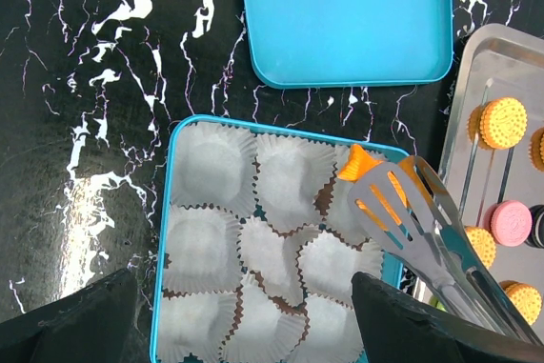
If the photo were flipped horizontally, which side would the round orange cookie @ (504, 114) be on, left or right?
left
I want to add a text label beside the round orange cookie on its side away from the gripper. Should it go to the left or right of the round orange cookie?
right
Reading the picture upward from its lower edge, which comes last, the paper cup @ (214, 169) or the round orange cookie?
the round orange cookie
